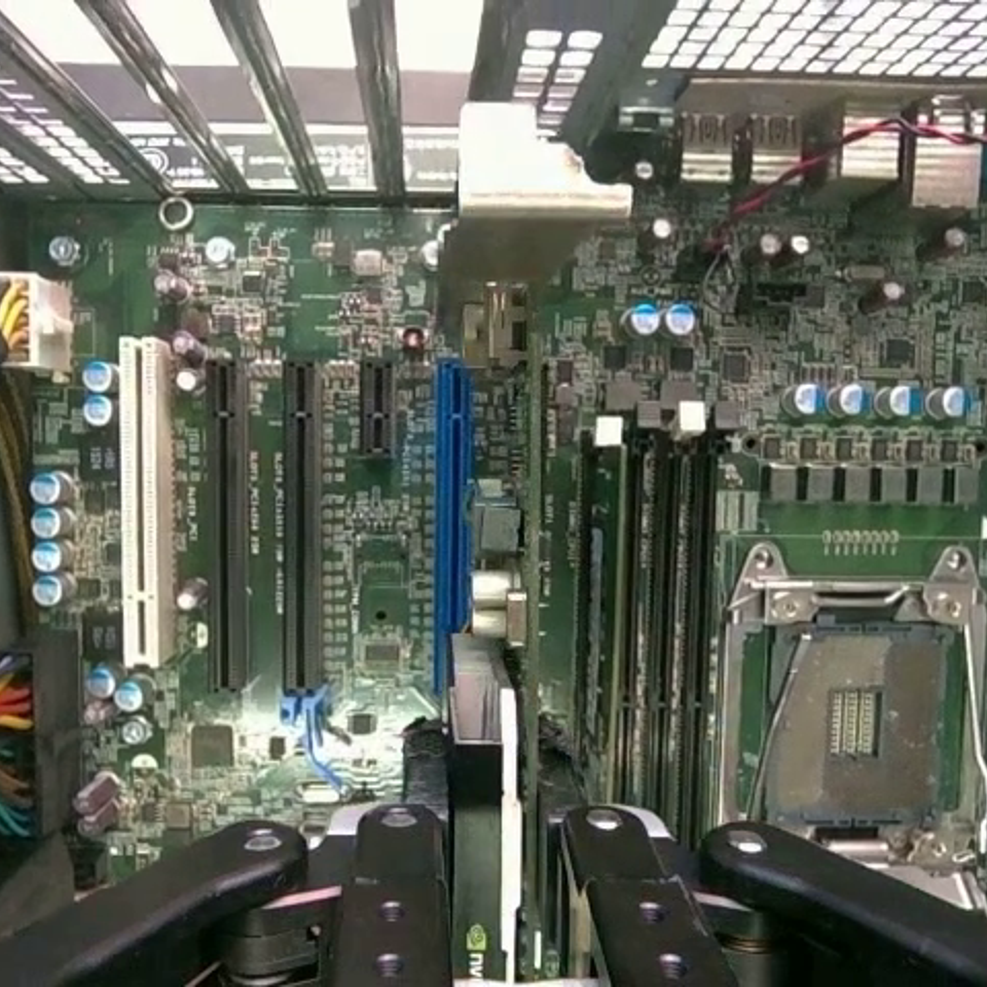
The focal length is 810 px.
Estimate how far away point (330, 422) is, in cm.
22.2
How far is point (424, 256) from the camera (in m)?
0.217
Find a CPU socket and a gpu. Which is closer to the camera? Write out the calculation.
CPU socket: at (854, 718), depth ≈ 23.1 cm
Gpu: at (486, 792), depth ≈ 12.8 cm
Comparison: 12.8 < 23.1
Closer: gpu
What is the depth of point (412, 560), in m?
0.225
